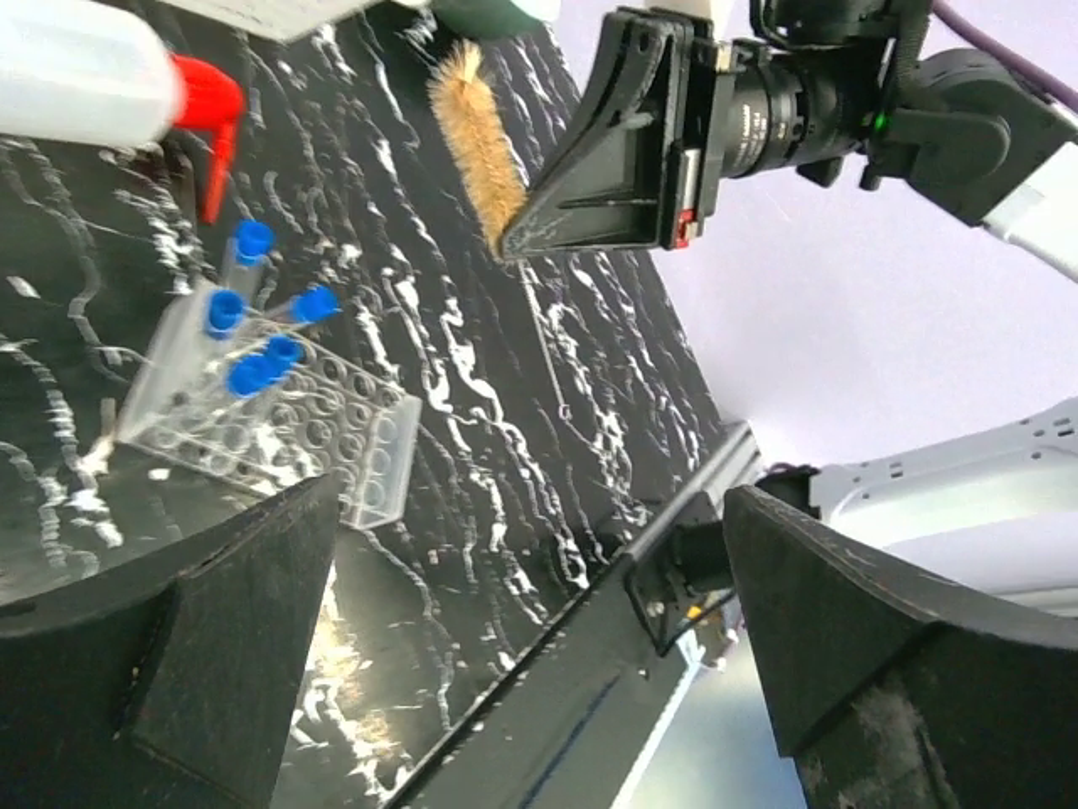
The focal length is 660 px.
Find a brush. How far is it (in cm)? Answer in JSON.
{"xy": [480, 142], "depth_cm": 28.2}
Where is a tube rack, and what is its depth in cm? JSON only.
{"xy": [278, 432], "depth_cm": 34.5}
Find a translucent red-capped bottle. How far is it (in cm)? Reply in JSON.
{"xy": [85, 71], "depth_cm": 27.4}
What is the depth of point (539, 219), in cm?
30.9
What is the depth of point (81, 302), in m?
0.29
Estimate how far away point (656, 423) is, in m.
0.68
